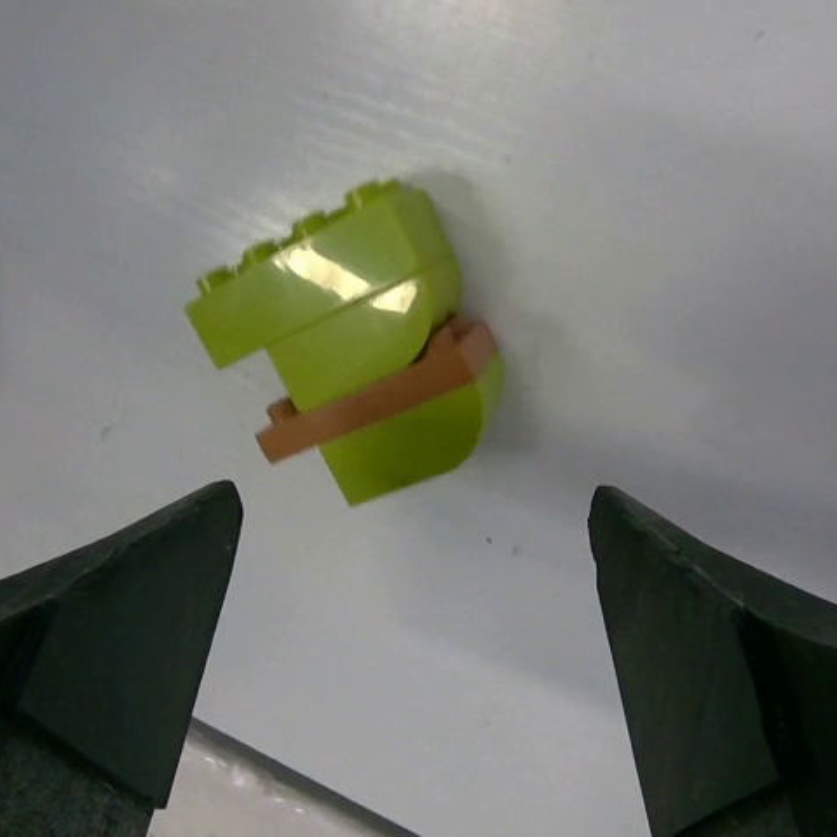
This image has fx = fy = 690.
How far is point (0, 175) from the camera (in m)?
0.212
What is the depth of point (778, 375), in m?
0.174
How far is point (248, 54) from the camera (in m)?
0.180
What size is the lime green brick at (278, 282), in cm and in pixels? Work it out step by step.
Real size ≈ 6.8 cm
Opposite edges: (191, 319), (437, 216)
Size in the image = sqrt((437 - 191)^2 + (319 - 216)^2) = 267 px
